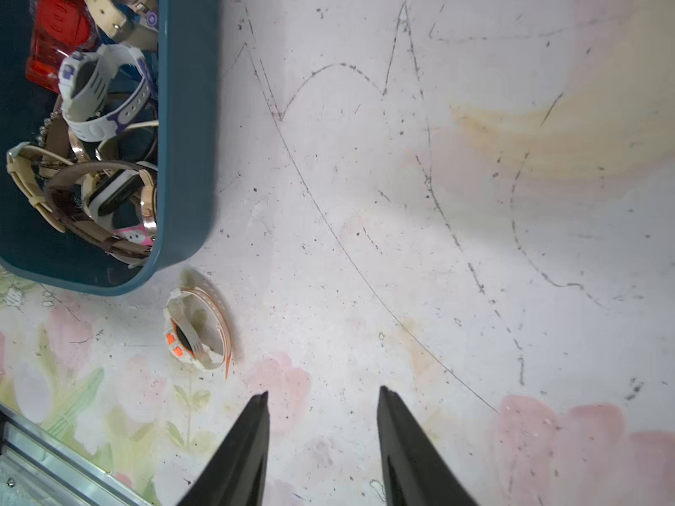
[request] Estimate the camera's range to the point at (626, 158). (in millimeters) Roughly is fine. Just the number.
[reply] 165
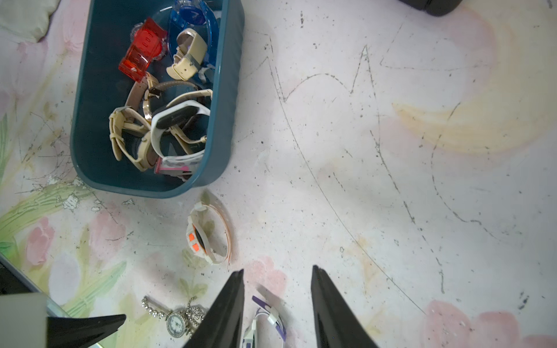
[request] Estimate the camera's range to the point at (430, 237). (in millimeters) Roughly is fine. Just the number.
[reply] 180
